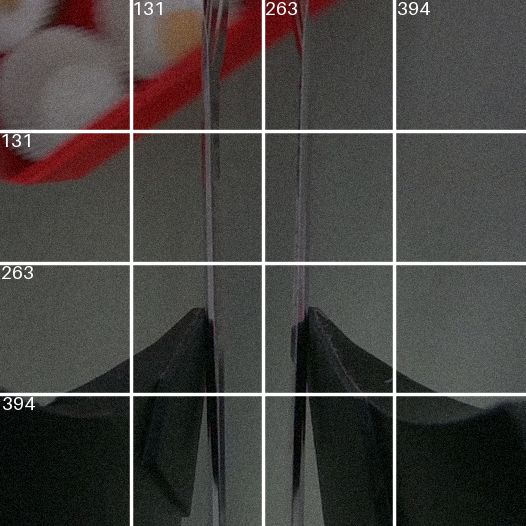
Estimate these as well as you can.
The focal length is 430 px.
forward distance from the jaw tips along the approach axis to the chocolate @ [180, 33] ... 18.4 cm.
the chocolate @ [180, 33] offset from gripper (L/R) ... Left by 4.6 cm.
